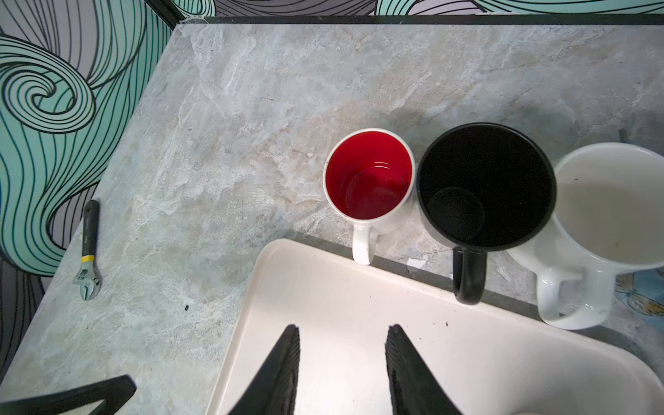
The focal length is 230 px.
Tell me the distance from the viewpoint to the surface at 209,398.
1) 16cm
2) 77cm
3) 28cm
4) 46cm
-> 3)
Tell me the distance from the viewpoint to the surface at 317,183.
1) 52cm
2) 31cm
-> 2)
Tell me the distance from the viewpoint to the surface at 148,74.
1) 50cm
2) 34cm
-> 1)
